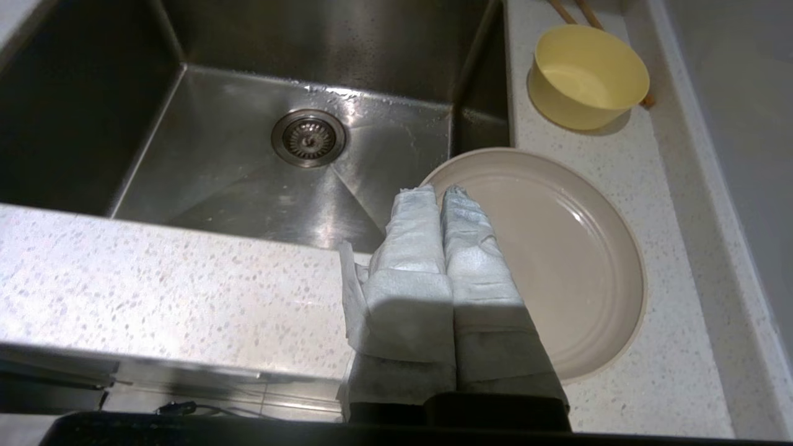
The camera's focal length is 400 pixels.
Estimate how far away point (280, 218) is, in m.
0.580
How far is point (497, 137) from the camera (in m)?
0.455
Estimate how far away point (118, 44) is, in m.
0.524
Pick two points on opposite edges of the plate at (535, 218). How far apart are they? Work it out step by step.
Actual size ≈ 19.3 cm
Edge pixels: (486, 148), (626, 349)
Apparent size = √((626 − 486)² + (349 − 148)²) = 245 px
